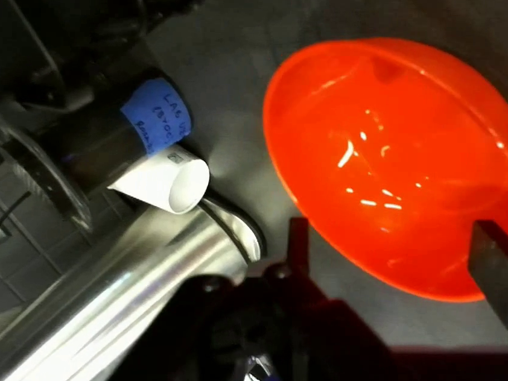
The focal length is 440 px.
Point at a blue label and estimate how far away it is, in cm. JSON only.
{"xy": [157, 116], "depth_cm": 35.2}
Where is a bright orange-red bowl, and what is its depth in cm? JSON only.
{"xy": [377, 147], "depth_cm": 24.5}
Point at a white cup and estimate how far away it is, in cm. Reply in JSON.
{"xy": [166, 181], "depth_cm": 39.4}
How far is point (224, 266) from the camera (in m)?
0.445
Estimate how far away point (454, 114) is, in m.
0.204
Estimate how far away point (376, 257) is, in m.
0.253
